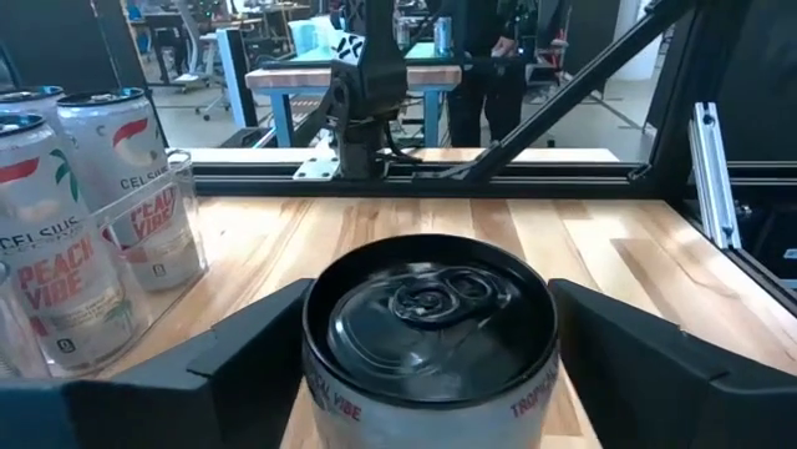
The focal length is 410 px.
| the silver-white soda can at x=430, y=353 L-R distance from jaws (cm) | 0.4 left |
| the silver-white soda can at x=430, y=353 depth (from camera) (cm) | 8.7 |
